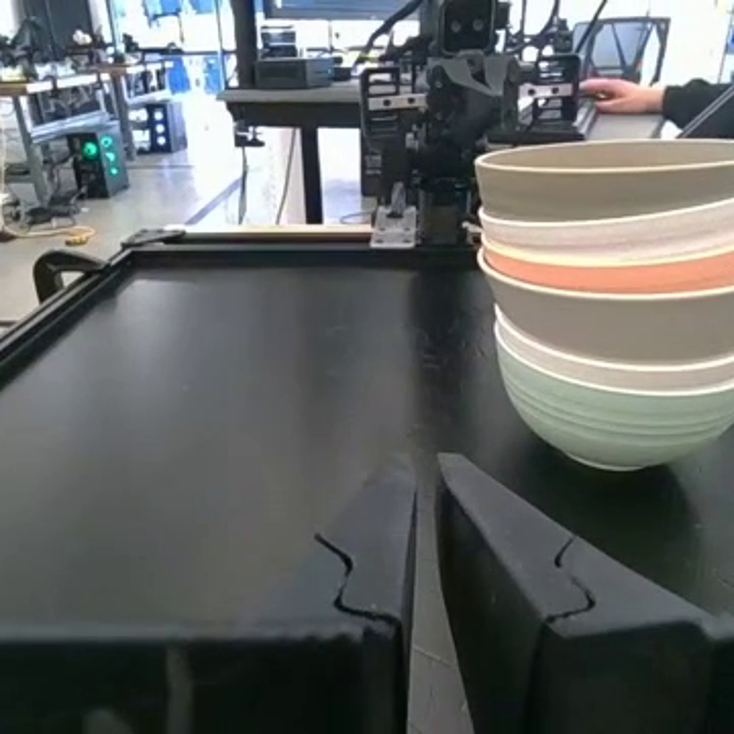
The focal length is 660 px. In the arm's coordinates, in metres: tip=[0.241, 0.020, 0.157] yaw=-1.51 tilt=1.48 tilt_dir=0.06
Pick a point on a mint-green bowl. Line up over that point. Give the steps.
Mint-green bowl: at (626, 416)
Where the gripper would land: below the image
Error right in the image ≈ 0.116 m
Error up in the image ≈ 0.193 m
Image right, in the arm's axes = (cos(yaw), sin(yaw)) = (cos(-1.51), sin(-1.51)) = (0.061, -0.998)
Image up, in the arm's axes = (-sin(yaw), cos(yaw)) = (0.998, 0.061)
Move = error right × image right + error up × image up = 0.116 × (0.061, -0.998) + 0.193 × (0.998, 0.061) = (0.200, -0.104) m
Goal = tip + move = (0.241, 0.020) + (0.200, -0.104) = (0.441, -0.084) m
Distance to move = √(0.200² + (-0.104)²) = 0.225 m
Lined up before moving (within 0.02 m)? 0.225 ≥ 0.02, so no
